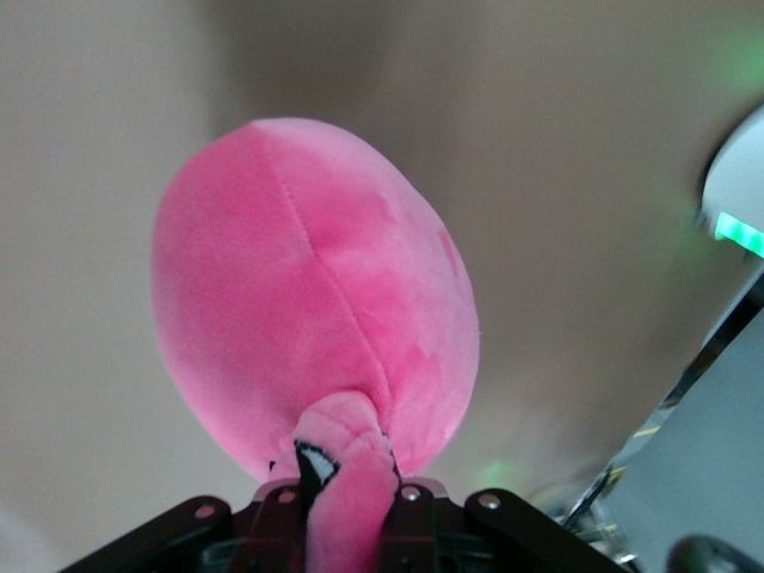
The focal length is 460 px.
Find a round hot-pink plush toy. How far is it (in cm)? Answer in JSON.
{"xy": [312, 291], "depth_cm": 14.0}
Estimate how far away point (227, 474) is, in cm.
66.1
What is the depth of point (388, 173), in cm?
16.9
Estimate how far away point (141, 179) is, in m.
0.36
